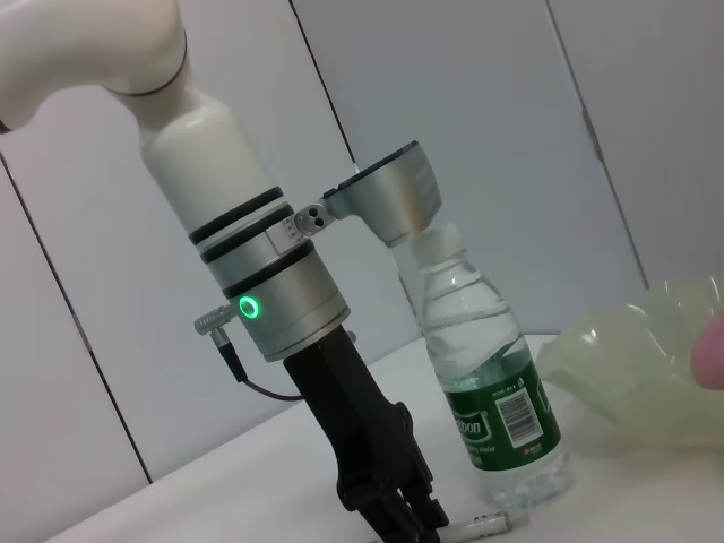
how far apart pixel (303,356) and pixel (680,517)
a: 21.3 centimetres
b: 13.5 centimetres
c: 33.4 centimetres
d: 52.5 centimetres
a

So how far is pixel (75,407) from pixel (427,82)?
a: 37.0 centimetres
b: 53.1 centimetres
c: 76.2 centimetres
d: 25.7 centimetres
b

Please tell me the depth of pixel (680,517) as seen from the camera.
a: 35.4 centimetres
b: 22.5 centimetres
a

Depth to pixel (519,445), please.
a: 78.6 centimetres
b: 21.0 centimetres
c: 40.7 centimetres
d: 10.9 centimetres
c

Give me the direct distance from pixel (519,445) to pixel (20,515).
a: 115.1 centimetres
b: 59.2 centimetres
c: 224.1 centimetres
d: 436.2 centimetres
b

Could you check which is nearer to the camera, pixel (427,296) or pixel (427,82)?
a: pixel (427,82)
b: pixel (427,296)
b

